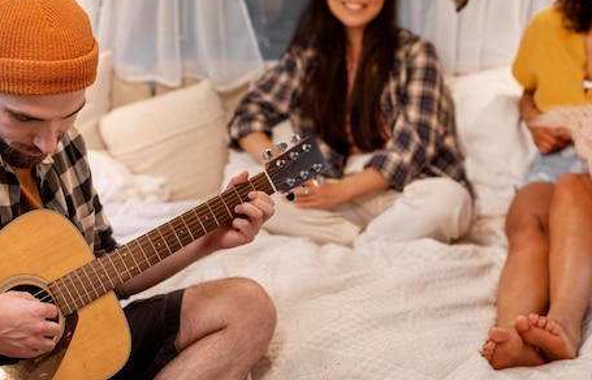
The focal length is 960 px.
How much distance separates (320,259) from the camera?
8.28 feet

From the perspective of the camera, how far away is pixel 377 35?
2.92m

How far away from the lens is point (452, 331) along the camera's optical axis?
7.25 ft

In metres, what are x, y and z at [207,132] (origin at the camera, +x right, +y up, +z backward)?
(-0.29, 0.19, -3.14)

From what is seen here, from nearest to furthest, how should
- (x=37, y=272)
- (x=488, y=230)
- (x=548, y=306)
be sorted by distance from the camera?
(x=37, y=272), (x=548, y=306), (x=488, y=230)

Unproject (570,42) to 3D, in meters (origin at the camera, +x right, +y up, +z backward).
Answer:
(0.78, 0.42, -2.72)

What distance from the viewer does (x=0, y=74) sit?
1.51 metres

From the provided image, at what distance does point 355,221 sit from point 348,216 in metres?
0.03

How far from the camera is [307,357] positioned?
6.73 feet

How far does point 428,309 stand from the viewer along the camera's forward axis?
229 centimetres

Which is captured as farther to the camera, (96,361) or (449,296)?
(449,296)

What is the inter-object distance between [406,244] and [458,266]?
0.21 meters

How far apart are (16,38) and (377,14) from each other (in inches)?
63.4

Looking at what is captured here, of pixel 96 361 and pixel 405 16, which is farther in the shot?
pixel 405 16

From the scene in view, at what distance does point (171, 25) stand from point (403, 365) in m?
1.59

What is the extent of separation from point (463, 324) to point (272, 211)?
702 millimetres

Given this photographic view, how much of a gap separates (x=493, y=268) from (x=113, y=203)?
110 centimetres

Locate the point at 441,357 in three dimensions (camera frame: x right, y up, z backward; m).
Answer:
(0.32, -0.36, -2.10)

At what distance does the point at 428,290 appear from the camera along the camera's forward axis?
2390 millimetres

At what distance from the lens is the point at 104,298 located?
1682mm

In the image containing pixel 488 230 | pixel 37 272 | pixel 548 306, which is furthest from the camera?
pixel 488 230

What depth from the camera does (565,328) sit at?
2.13 m

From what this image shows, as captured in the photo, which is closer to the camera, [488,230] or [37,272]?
[37,272]
